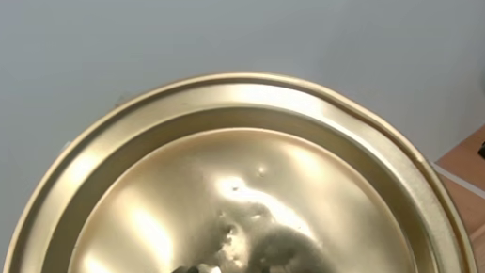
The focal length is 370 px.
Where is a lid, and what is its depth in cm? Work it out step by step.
Location: (226, 172)
Edges: (28, 205), (473, 257)
Span in the image = √((473 - 28)² + (257 - 205)²) = 448 px
Physical span ≈ 16.2 cm
Depth = focal length × physical span / span in the image = 370 × 16.2 / 448 = 13.4 cm
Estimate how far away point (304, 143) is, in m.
0.143
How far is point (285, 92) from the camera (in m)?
0.134
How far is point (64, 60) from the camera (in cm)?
28.7
